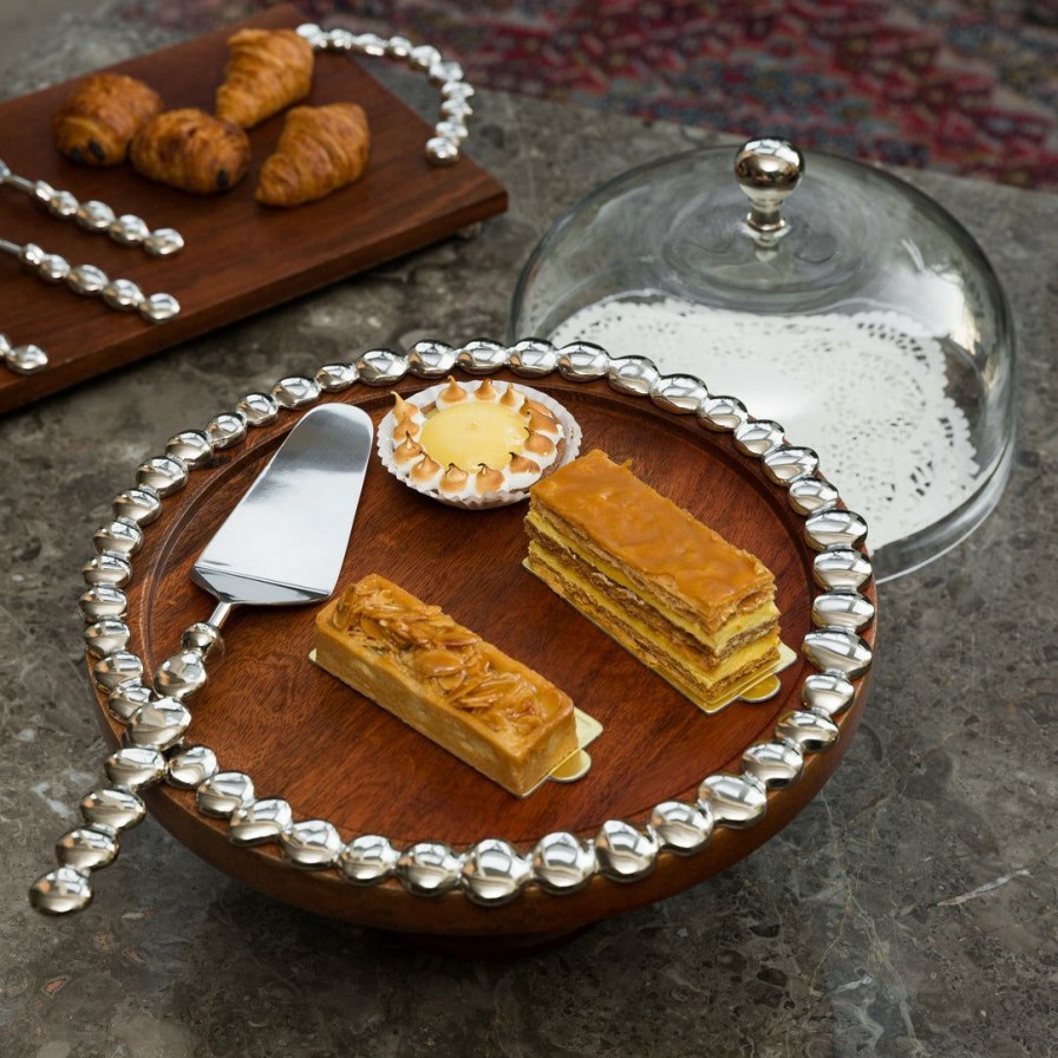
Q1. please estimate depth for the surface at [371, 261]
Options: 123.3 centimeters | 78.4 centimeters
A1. 123.3 centimeters

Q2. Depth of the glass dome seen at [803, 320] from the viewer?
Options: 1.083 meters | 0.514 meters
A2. 1.083 meters

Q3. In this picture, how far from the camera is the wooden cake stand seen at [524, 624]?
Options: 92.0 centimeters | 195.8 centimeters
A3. 92.0 centimeters

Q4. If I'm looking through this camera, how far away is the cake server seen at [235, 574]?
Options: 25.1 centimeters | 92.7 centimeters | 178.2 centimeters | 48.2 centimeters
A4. 92.7 centimeters

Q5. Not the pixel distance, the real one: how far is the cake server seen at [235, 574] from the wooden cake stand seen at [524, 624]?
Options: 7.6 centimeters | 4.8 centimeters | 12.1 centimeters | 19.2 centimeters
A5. 12.1 centimeters

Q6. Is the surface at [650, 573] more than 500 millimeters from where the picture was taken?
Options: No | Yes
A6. Yes

